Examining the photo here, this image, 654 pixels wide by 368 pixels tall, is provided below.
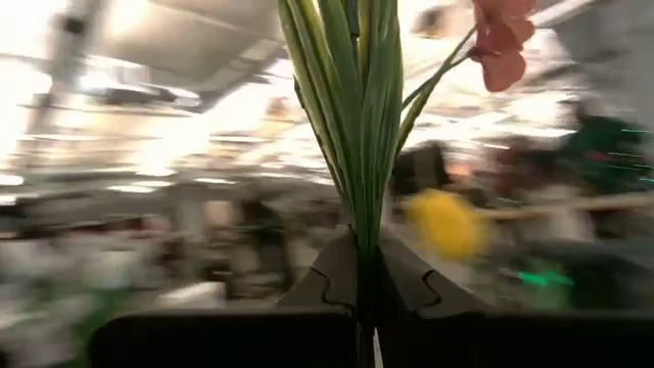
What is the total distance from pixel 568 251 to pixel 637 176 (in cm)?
80.1

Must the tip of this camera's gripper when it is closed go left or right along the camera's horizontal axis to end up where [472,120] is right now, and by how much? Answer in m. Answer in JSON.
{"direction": "right", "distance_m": 1.435}

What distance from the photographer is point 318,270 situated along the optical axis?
0.238ft

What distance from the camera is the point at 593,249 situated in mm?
2230

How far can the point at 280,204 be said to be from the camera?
464.0 cm

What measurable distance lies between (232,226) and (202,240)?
0.421m

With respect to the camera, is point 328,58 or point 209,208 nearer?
point 328,58

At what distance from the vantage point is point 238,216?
178.38 inches

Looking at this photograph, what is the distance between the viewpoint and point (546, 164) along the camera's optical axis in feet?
8.828

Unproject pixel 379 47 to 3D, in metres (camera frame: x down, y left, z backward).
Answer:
(-0.038, -0.014, -0.090)

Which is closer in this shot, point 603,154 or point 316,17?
point 316,17

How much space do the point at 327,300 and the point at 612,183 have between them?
124.77 inches

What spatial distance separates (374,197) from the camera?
9.5 cm

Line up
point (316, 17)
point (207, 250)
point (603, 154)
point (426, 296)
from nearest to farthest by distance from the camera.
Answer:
point (426, 296)
point (316, 17)
point (603, 154)
point (207, 250)

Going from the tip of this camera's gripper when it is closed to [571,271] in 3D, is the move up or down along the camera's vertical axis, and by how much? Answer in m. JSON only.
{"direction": "down", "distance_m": 0.564}

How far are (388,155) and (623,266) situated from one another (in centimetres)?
288.7

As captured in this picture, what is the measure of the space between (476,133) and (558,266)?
1.562 metres

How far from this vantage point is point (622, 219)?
92.38 inches

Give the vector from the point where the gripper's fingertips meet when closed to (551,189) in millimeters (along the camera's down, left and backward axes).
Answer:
(11, -1754, -2500)

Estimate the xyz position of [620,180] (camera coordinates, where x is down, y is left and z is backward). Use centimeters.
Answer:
(-4.1, -215.8, -242.2)

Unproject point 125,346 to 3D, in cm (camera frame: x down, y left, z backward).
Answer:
(1.7, 2.2, -3.4)

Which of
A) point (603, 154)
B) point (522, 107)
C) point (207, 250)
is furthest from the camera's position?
point (207, 250)

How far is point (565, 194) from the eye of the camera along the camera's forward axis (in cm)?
255.1

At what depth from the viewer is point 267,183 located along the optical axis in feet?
15.325

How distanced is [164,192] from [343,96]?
15.864 feet

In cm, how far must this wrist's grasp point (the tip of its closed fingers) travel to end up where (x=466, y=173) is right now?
331.0
